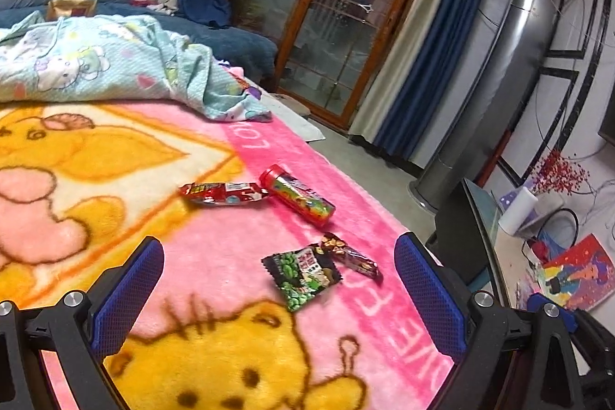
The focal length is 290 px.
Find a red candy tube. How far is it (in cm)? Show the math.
Position in the image: (284, 186)
Endpoints: (264, 172), (328, 218)
Apparent size = √((328 − 264)² + (218 − 172)²) = 79 px
True size ≈ 9.2 cm
Depth = focal length × true size / apparent size = 290 × 9.2 / 79 = 33.8 cm
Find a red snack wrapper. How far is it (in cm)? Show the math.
Position in the image: (220, 192)
Endpoints: (179, 193), (268, 193)
Apparent size = 268 − 179 = 89 px
True size ≈ 9.6 cm
Depth = focal length × true size / apparent size = 290 × 9.6 / 89 = 31.3 cm
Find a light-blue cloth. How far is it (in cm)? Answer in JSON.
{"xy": [105, 57], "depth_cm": 37.0}
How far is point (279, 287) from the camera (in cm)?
21.1
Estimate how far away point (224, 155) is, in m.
0.371
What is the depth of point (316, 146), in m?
1.952
